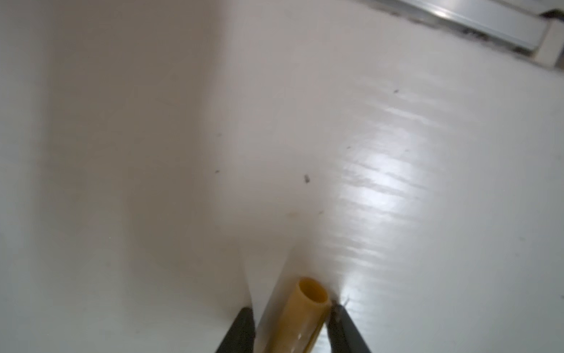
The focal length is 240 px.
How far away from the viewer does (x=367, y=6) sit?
0.232 feet

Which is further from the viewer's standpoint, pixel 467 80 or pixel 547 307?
pixel 547 307

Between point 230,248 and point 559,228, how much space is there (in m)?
0.124

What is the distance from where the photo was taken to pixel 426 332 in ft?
0.322

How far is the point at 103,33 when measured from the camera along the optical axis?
0.243 feet

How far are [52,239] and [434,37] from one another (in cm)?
14.3

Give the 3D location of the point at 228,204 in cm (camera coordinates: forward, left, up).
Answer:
(8.6, 1.8, -0.9)

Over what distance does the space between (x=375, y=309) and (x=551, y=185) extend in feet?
0.251

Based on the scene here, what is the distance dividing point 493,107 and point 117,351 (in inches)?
6.50

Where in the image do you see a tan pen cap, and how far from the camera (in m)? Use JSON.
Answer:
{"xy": [297, 323], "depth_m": 0.085}

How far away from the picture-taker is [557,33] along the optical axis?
8.4 centimetres

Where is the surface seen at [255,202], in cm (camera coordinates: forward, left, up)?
(8.6, 0.9, -0.9)

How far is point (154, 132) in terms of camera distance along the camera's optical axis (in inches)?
3.16

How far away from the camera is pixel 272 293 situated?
3.71 inches

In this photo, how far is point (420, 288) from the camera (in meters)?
0.093

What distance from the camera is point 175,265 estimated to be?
0.302ft
